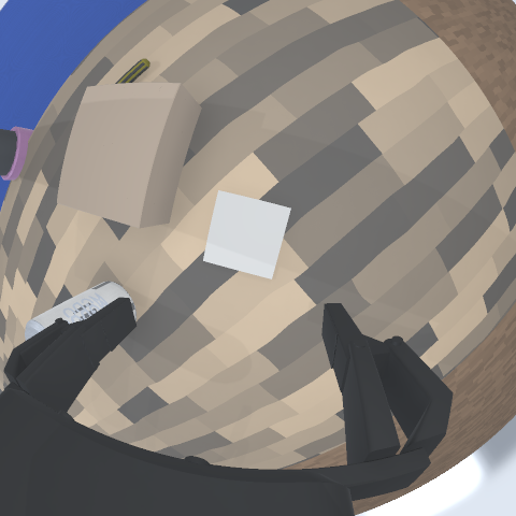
how far to the tile at pixel (246, 233) from gripper tips in each direction
Use cm.
Right 0 cm / up 3 cm / forward 10 cm.
how far to the box at pixel (128, 152) from gripper tips in each direction
Use cm.
Left 9 cm / up 10 cm / forward 5 cm.
how far to the screwdriver at pixel (134, 71) from gripper tips in each direction
Use cm.
Left 12 cm / up 21 cm / forward 10 cm.
how far to the spot at (156, 423) from gripper tips in each direction
Use cm.
Left 16 cm / down 26 cm / forward 9 cm.
